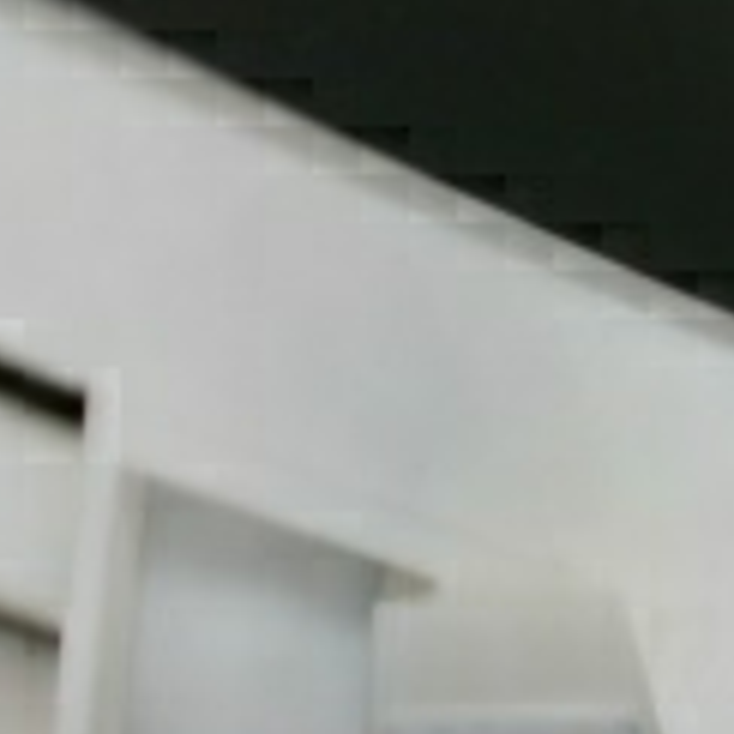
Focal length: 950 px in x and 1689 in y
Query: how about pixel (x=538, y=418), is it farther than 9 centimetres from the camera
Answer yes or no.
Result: Yes
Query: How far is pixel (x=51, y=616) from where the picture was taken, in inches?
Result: It's 5.4 inches away.
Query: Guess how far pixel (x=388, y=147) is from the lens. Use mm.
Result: Approximately 138 millimetres.
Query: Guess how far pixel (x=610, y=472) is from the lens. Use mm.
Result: I'd estimate 123 millimetres.
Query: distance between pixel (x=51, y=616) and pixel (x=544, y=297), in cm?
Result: Just about 7.2 centimetres.
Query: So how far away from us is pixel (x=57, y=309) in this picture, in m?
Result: Roughly 0.122 metres from the viewpoint.
